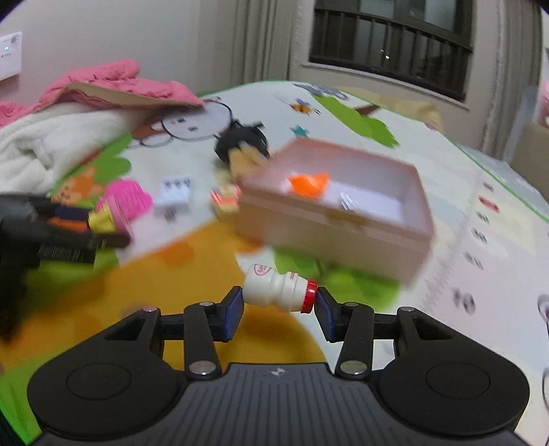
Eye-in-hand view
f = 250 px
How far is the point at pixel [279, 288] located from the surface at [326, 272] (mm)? 127 millimetres
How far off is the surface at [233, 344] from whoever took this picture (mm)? 173 millimetres
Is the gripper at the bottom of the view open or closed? Closed around an object
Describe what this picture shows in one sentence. A black gripper holds a small white object with a red end above a colorful patterned cloth, with a pale box, several small items and another dark gripper nearby.
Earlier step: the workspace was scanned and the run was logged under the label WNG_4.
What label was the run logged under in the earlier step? WNG_4
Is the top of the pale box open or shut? The top of the box is open.
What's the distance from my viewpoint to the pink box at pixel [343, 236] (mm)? 232 millimetres
